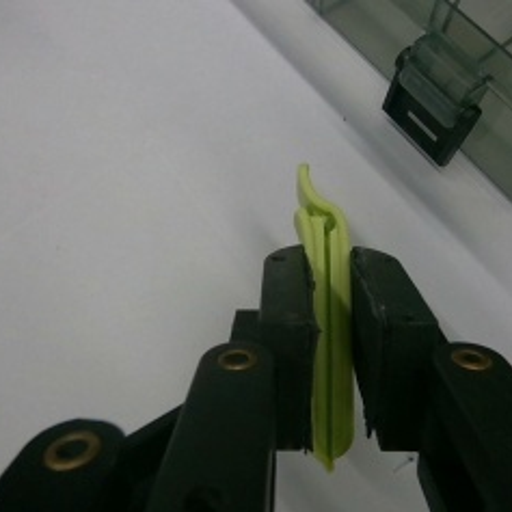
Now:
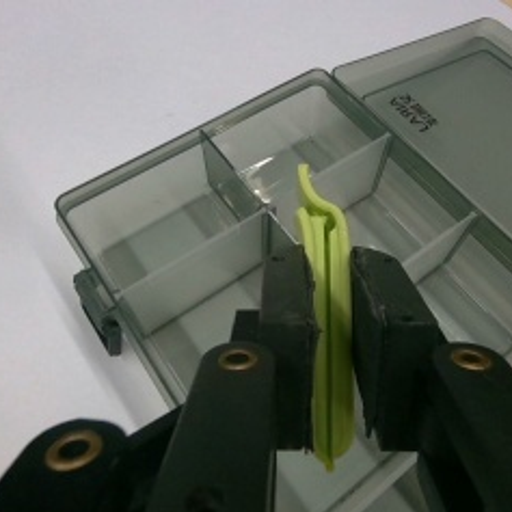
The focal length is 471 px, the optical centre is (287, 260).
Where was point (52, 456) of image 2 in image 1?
on the gripper
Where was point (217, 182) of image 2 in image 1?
out of view
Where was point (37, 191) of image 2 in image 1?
out of view
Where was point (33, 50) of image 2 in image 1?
out of view
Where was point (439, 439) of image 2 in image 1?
on the gripper
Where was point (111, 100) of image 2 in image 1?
out of view
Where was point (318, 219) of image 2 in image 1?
moved
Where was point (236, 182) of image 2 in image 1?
out of view
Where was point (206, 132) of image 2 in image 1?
out of view
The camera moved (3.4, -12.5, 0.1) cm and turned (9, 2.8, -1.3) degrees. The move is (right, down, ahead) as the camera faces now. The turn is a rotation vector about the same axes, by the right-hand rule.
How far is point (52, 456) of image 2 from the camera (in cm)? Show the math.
Match in image 1: it moves with the camera, so can't triangulate
Estimated depth ≈ 5.9 cm
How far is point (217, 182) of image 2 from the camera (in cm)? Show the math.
Match in image 1: out of view, so can't triangulate
Estimated depth ≈ 21.2 cm
